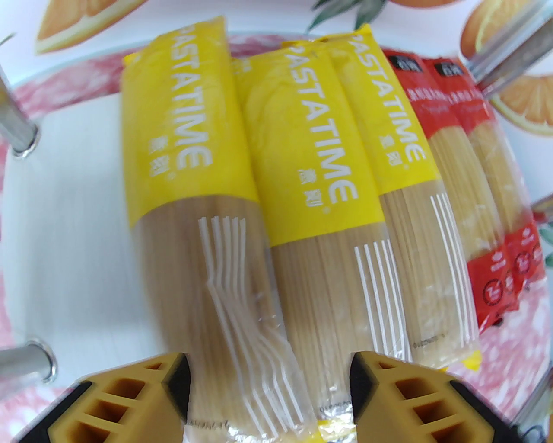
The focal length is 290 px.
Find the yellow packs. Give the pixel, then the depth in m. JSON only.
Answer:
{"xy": [302, 173], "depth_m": 0.161}

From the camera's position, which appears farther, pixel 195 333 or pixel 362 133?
pixel 362 133

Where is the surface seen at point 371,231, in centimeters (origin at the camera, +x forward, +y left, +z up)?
(15.6, -5.8, -0.4)

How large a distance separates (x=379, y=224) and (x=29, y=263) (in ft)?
0.721

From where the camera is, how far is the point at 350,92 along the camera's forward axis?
18.7 centimetres

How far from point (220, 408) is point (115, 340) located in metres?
0.075

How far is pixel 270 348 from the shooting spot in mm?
121

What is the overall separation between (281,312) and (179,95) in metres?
0.129

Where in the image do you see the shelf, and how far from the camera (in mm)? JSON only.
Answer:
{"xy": [65, 242], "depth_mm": 147}

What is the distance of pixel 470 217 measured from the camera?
0.612 feet

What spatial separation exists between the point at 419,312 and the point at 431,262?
32 millimetres

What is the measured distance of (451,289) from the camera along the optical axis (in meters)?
0.158

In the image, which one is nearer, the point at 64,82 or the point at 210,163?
the point at 210,163

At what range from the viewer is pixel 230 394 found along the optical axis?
112 mm

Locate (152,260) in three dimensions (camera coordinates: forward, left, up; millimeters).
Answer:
(130, 55, -17)

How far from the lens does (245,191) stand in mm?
140

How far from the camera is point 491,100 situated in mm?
454

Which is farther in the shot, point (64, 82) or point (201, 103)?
point (64, 82)

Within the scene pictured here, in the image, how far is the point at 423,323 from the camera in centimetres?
15.7
